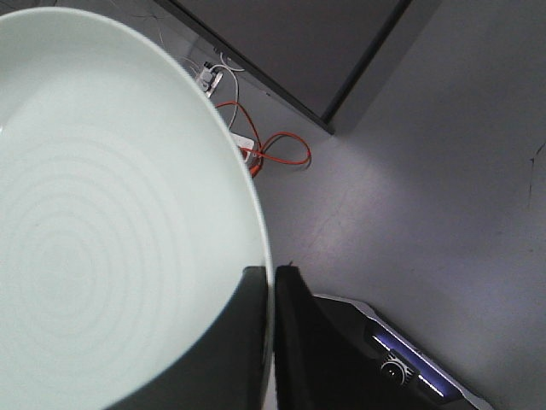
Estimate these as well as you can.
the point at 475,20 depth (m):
1.11
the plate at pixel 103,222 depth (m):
0.16
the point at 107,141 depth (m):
0.17
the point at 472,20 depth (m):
1.12
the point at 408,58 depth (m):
1.18
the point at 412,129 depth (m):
1.13
